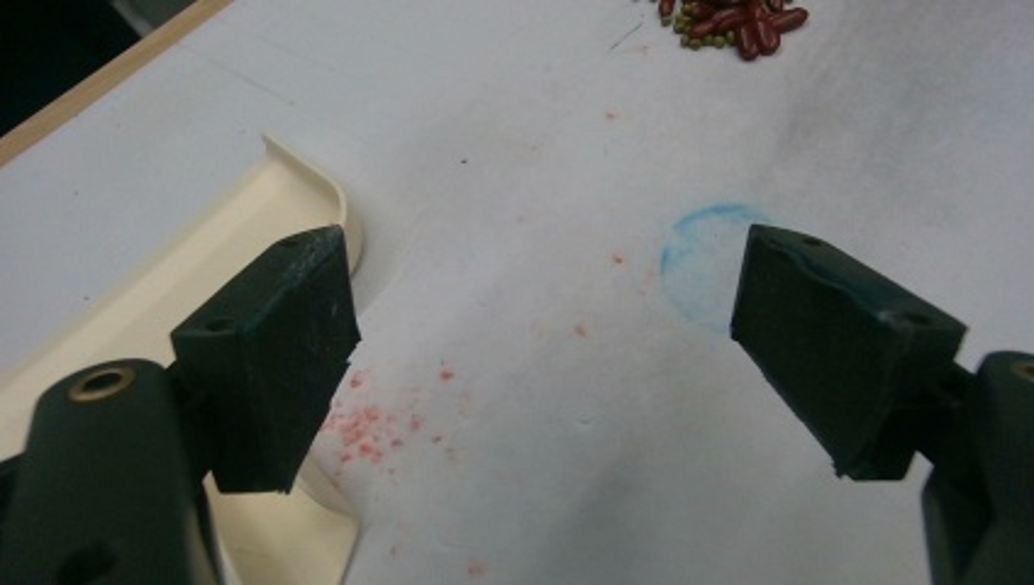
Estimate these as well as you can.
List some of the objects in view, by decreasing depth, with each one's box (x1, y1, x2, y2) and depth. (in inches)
red bean: [736, 24, 761, 61]; 8.5 in
red bean: [756, 20, 780, 56]; 8.4 in
cream plastic tray: [0, 136, 361, 585]; 5.9 in

